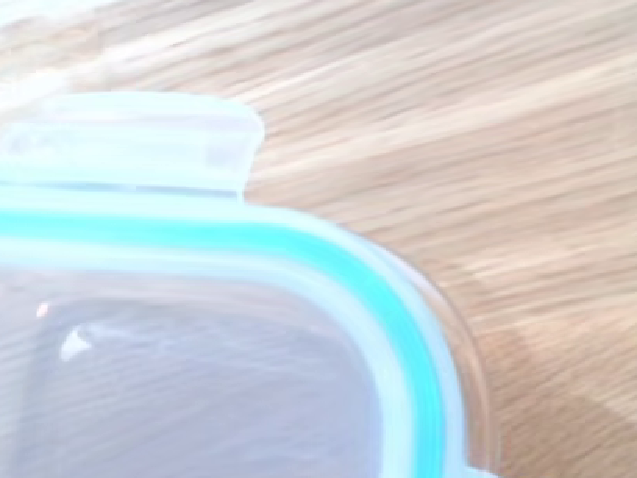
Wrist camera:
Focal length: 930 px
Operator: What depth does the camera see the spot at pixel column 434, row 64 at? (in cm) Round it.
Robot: about 22 cm
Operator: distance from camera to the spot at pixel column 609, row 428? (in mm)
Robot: about 207 mm
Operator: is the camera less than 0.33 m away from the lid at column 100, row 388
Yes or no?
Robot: yes
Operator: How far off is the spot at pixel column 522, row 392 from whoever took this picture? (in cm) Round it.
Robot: about 21 cm
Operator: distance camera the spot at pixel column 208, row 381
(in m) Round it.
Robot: about 0.22 m
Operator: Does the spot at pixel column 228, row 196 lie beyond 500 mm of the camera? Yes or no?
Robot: no
